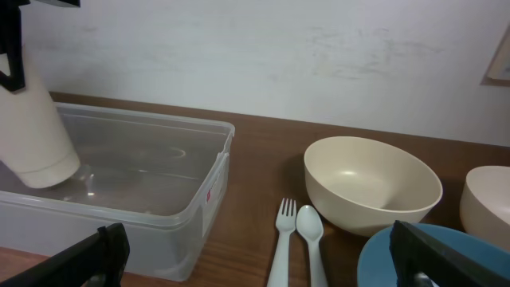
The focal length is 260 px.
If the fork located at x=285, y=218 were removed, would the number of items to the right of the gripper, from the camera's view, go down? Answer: yes
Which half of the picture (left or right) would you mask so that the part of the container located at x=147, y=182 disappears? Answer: left
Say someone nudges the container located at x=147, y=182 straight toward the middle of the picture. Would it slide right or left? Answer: right
